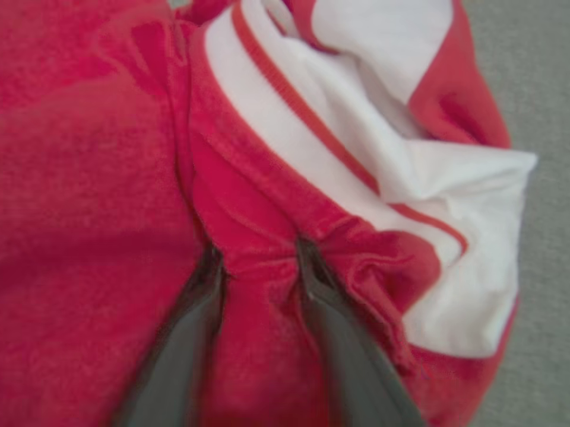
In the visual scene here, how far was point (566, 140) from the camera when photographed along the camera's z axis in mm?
119

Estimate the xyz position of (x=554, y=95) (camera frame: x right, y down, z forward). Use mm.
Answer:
(117, -51, 126)

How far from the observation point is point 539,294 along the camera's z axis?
9.9 cm

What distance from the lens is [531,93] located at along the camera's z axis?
12.5 centimetres

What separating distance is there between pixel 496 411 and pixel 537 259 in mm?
53

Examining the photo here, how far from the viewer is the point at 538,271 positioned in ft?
0.331

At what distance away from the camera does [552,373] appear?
92mm

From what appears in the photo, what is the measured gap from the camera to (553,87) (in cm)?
12.8

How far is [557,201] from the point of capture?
0.360 feet

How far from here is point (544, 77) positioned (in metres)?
0.129

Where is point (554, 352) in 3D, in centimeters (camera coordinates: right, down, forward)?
(9.0, 4.7, 9.4)

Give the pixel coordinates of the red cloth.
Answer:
(37, 177)
